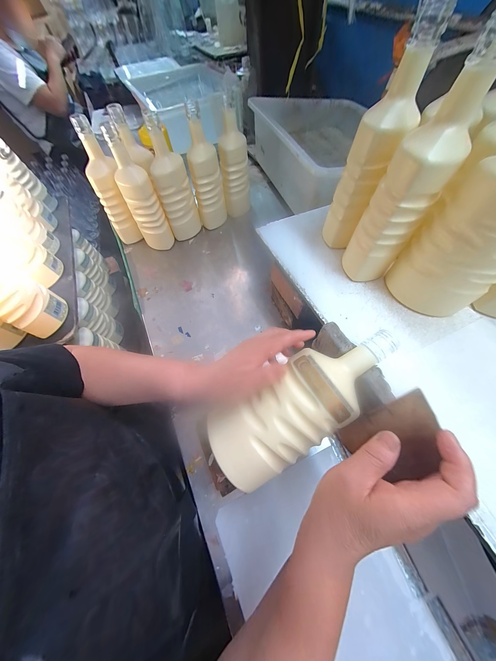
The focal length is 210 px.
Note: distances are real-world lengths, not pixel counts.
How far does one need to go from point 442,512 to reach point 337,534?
76 millimetres

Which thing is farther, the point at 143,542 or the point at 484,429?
the point at 484,429

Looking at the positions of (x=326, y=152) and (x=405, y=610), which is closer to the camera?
(x=405, y=610)

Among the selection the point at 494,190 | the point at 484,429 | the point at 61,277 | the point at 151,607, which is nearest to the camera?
the point at 151,607

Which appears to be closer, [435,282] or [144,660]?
[144,660]

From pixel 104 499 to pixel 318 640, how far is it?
21.1 centimetres

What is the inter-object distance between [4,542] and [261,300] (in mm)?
465

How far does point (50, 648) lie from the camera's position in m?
0.129

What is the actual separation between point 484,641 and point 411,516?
29.5 centimetres

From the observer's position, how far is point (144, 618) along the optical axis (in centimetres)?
16.9

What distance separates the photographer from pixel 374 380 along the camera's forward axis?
9.76 inches

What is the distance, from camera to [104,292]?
2.474ft

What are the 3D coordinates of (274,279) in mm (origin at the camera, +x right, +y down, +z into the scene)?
(56, -106, 440)

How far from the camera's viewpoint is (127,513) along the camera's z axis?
208 millimetres

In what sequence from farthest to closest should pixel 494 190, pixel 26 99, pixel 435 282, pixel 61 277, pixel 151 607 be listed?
1. pixel 26 99
2. pixel 61 277
3. pixel 435 282
4. pixel 494 190
5. pixel 151 607

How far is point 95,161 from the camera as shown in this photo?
0.449 meters

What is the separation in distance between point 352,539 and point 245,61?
1116mm

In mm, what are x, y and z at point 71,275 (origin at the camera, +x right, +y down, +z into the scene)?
(-446, -139, 531)

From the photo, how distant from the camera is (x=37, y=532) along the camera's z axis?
0.157m

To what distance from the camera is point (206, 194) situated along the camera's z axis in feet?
1.817

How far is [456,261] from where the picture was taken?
0.837 feet

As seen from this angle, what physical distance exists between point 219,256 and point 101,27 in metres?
1.297

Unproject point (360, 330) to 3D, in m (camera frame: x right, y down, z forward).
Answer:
(0.169, 0.000, 0.315)
